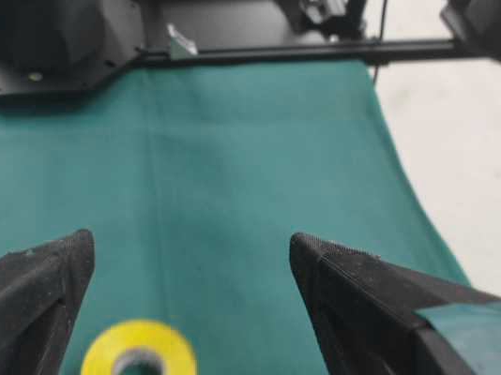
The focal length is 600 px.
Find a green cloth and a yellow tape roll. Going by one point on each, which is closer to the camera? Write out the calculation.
Green cloth: at (193, 169), depth ≈ 53.7 cm
Yellow tape roll: at (130, 342), depth ≈ 40.2 cm
Comparison: 40.2 < 53.7
Answer: yellow tape roll
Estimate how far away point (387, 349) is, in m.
0.10
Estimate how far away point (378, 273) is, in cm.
12.0
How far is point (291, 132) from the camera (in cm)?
57.6
